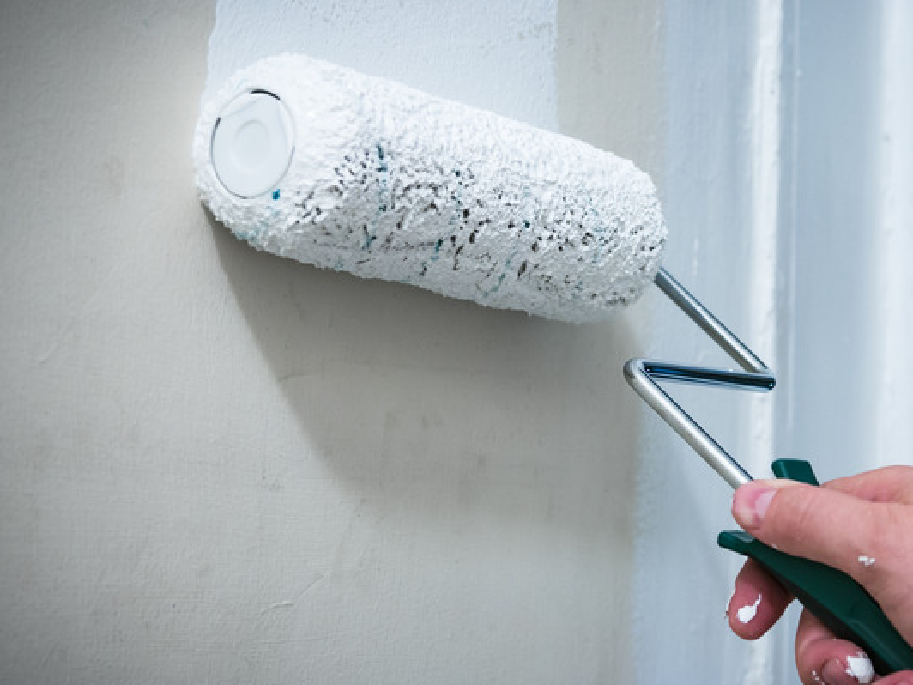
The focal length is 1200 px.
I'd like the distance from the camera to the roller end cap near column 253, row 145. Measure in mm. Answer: 431 millimetres.
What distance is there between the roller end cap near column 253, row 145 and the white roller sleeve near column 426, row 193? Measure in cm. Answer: ~6.3 centimetres
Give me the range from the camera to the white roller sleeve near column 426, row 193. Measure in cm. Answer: I'd estimate 43.9 centimetres.
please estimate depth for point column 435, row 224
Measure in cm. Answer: About 44.8 centimetres from the camera.
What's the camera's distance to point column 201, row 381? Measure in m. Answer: It's 0.455 metres away.
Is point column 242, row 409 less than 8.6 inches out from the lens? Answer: No
